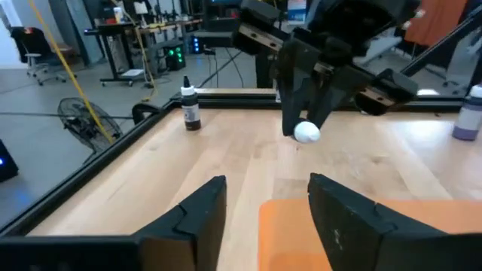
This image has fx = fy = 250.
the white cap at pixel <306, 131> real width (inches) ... 0.8
